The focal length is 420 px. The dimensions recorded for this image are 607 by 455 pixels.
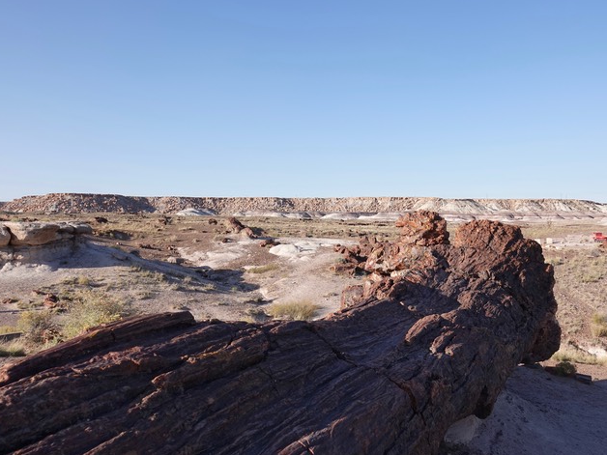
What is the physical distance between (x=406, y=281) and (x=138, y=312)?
11.1 meters

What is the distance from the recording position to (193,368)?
4477 mm

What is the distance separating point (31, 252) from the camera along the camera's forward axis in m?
20.8

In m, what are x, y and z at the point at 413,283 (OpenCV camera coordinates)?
(2.28, 1.17, 8.79)

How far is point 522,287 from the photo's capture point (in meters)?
9.51

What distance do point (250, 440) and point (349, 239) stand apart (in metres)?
40.7

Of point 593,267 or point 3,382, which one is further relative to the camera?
point 593,267

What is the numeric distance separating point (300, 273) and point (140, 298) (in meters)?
11.0

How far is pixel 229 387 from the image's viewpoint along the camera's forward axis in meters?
4.52

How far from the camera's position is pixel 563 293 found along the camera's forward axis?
21.6m

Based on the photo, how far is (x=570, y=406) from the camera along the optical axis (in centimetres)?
1009

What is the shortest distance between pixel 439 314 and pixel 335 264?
64.3 feet

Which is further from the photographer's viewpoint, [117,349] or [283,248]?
[283,248]

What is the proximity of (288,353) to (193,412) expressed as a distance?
1587 millimetres

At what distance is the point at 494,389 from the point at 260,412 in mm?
4738

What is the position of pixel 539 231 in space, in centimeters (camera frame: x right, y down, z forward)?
(3041, 51, 5434)

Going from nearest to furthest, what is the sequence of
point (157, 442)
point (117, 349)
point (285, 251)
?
point (157, 442) → point (117, 349) → point (285, 251)

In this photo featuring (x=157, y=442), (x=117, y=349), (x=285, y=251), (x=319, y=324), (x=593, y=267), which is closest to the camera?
(x=157, y=442)

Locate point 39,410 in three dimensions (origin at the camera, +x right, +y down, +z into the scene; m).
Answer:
(-2.24, 1.55, 3.62)

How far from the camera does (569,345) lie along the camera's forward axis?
15.8 m

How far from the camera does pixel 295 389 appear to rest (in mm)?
4973

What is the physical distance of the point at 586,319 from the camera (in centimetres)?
1823

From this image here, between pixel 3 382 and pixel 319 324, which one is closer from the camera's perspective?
pixel 3 382
